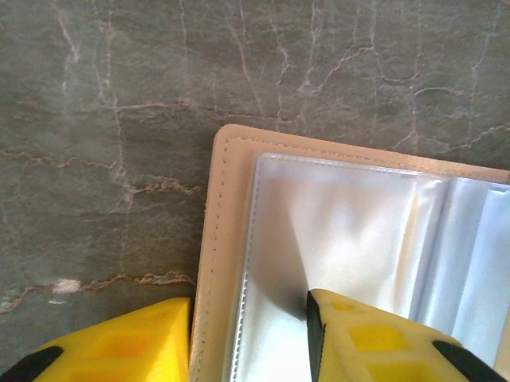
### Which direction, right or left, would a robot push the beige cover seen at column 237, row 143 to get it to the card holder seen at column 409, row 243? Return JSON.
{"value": "right"}

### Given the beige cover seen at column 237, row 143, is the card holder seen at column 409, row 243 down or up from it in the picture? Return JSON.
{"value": "down"}

